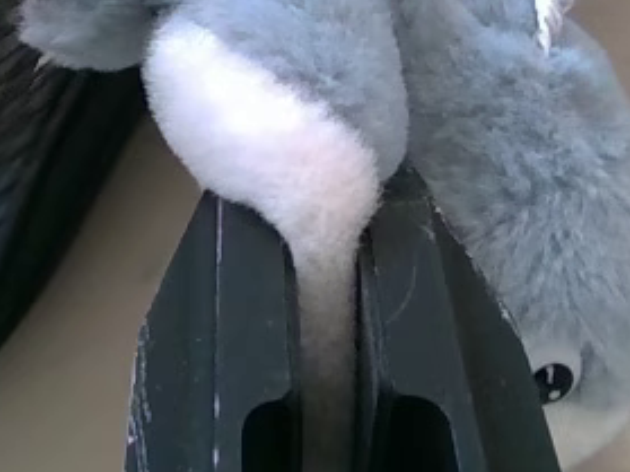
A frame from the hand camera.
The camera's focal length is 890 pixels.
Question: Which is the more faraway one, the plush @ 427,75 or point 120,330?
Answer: point 120,330

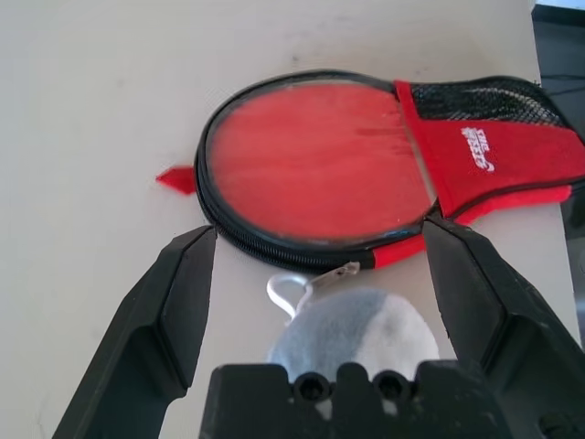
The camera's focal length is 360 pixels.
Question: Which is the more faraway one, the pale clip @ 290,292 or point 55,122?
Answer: point 55,122

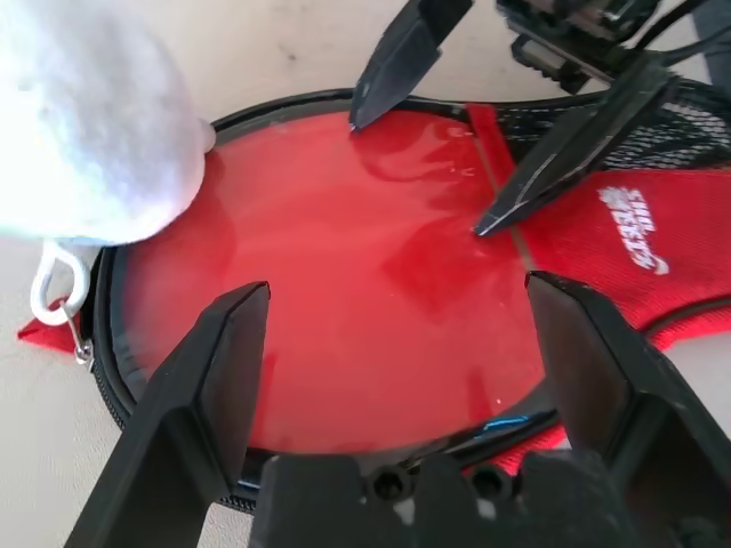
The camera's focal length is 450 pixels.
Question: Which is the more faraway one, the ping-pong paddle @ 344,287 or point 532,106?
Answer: point 532,106

